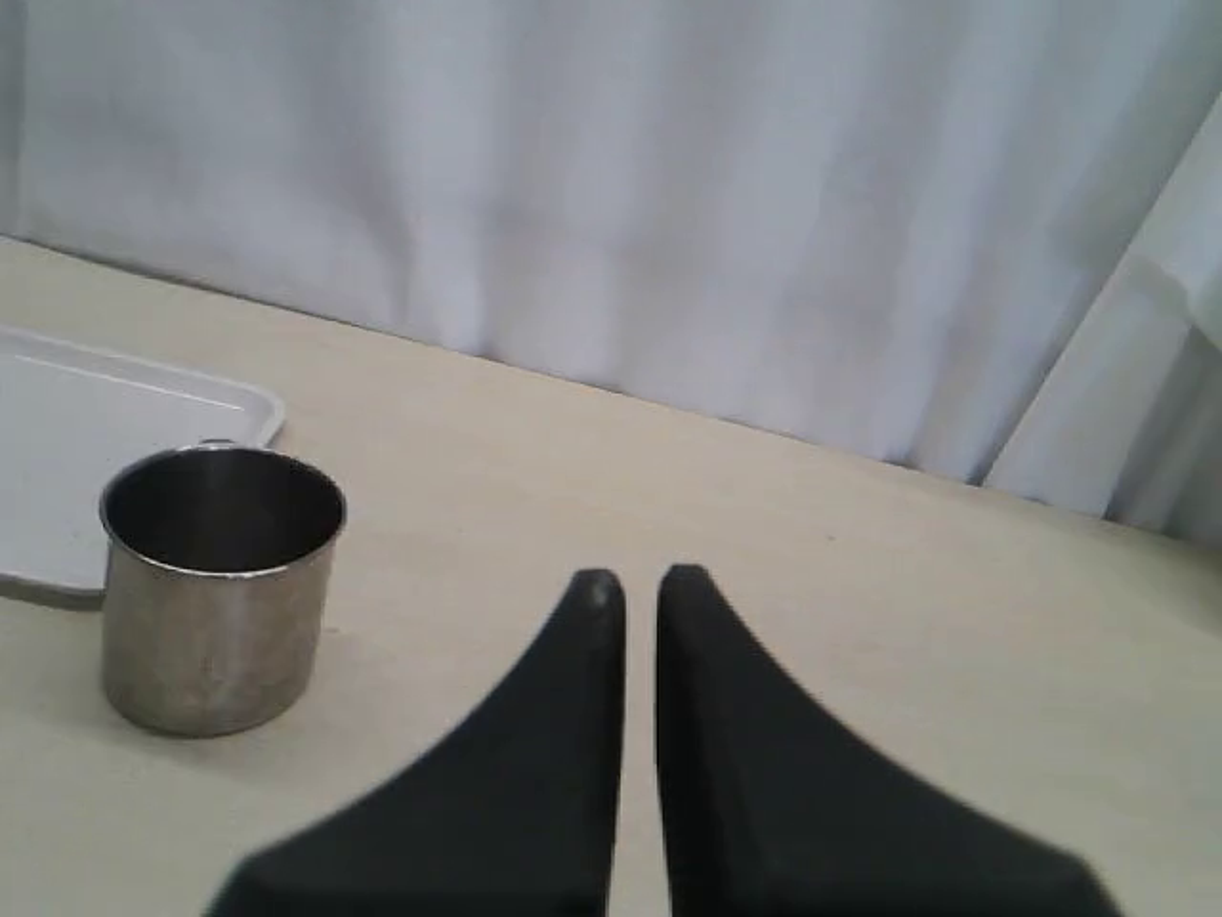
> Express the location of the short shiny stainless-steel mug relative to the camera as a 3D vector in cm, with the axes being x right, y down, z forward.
(-15.8, 4.4, 38.7)
